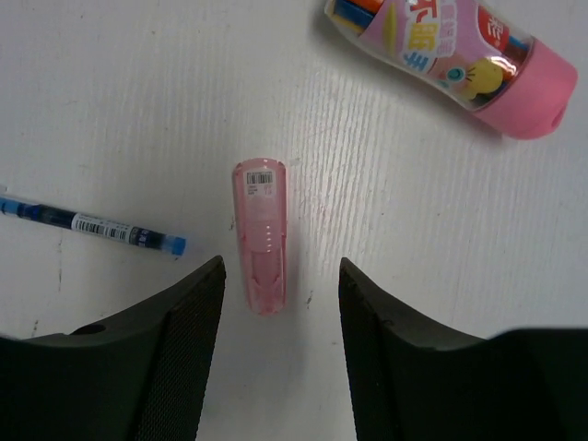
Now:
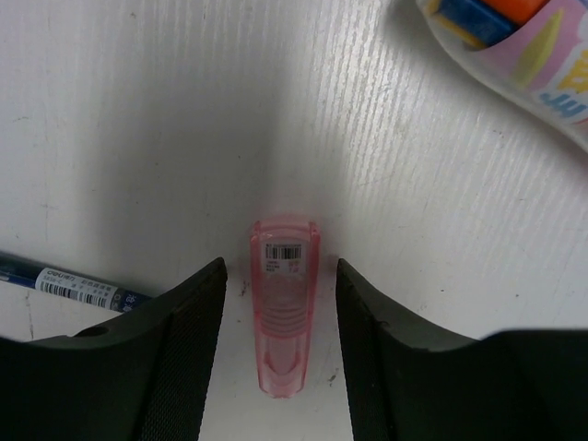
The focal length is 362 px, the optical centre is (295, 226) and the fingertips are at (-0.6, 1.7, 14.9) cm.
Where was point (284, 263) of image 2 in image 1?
[260, 186]
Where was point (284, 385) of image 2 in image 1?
[269, 298]
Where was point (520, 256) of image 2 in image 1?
[433, 183]
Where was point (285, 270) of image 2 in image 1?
[262, 193]
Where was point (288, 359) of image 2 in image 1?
[270, 270]
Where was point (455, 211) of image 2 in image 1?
[380, 151]
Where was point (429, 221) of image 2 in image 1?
[363, 160]
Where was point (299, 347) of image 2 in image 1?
[277, 259]
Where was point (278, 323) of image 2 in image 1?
[260, 238]
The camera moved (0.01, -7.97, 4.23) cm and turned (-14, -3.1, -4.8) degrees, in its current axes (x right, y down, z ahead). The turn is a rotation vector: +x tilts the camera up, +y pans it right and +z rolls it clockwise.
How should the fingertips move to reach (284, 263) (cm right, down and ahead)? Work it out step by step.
In image 1: (260, 186)
Lens distortion: small
With the camera's turn undone = (260, 186) rotated by (14, 3.1, 4.8) degrees = (286, 90)
Disparity in y = 90 - 263 = -173 px
Pixels from centre = 90 - 226 = -136 px
Depth = (focal length * move down - pixels from centre * move ahead) / disparity = (362 * (-7.97) - (-136) * 4.23) / (-173) = (-2885.14 - (-575.28)) / (-173) = -2309.86 / (-173) = 13.4 cm
Right of the camera = (x - centre x) * depth / focal length = (284 - 295) * 13.4 / 362 = -0.4 cm
Down from the camera = (y - centre y) * depth / focal length = (263 - 226) * 13.4 / 362 = 1.4 cm
From the fingertips = (right, down, depth) - fingertips = (-0.4, 1.4, 13.4) - (-0.6, 1.7, 14.9) = (0.2, -0.3, -1.5) cm
Between the fingers? maybe
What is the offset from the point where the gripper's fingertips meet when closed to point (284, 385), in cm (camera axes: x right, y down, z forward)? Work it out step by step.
In image 1: (269, 298)
Lens distortion: small
With the camera's turn undone = (269, 298) rotated by (14, 3.1, 4.8) degrees = (287, 207)
Disparity in y = 207 - 385 = -178 px
Pixels from centre = 207 - 226 = -19 px
Depth = (focal length * move down - pixels from centre * move ahead) / disparity = (362 * (-7.97) - (-19) * 4.23) / (-178) = (-2885.14 - (-80.37)) / (-178) = -2804.77 / (-178) = 15.8 cm
Right of the camera = (x - centre x) * depth / focal length = (284 - 295) * 15.8 / 362 = -0.5 cm
Down from the camera = (y - centre y) * depth / focal length = (385 - 226) * 15.8 / 362 = 6.9 cm
From the fingertips = (right, down, depth) - fingertips = (-0.5, 6.9, 15.8) - (-0.6, 1.7, 14.9) = (0.1, 5.2, 0.9) cm
Between the fingers? no
